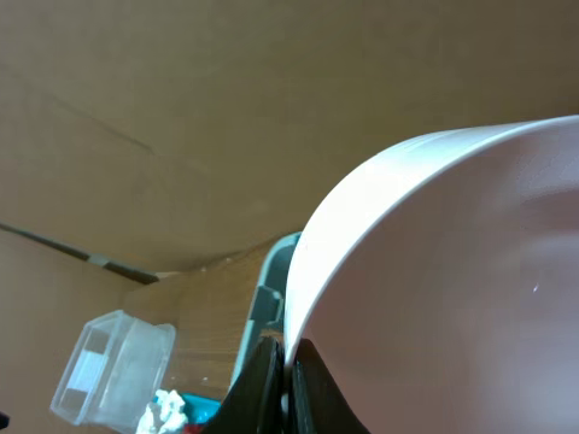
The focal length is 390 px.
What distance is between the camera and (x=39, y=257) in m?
1.193

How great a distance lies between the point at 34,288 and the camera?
1.161 metres

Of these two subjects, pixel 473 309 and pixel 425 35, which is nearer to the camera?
pixel 473 309

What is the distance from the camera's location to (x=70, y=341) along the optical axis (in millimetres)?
1170

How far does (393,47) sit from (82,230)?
70.5cm

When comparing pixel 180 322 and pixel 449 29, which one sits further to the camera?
pixel 180 322

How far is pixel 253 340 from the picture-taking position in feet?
1.027

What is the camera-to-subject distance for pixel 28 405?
1055 mm

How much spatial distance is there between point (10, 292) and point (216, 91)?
3.789 ft

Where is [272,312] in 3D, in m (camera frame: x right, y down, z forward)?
(-0.015, 0.081, 0.330)

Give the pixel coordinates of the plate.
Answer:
[481, 277]

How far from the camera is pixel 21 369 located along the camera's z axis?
1076 millimetres

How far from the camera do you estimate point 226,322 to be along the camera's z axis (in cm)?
57.5

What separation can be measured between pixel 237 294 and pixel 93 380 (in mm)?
529

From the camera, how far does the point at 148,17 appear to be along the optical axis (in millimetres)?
261

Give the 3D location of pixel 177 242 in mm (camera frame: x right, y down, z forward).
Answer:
(-191, 44, 669)

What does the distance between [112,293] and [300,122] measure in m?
1.176

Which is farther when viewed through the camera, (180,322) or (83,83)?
(180,322)
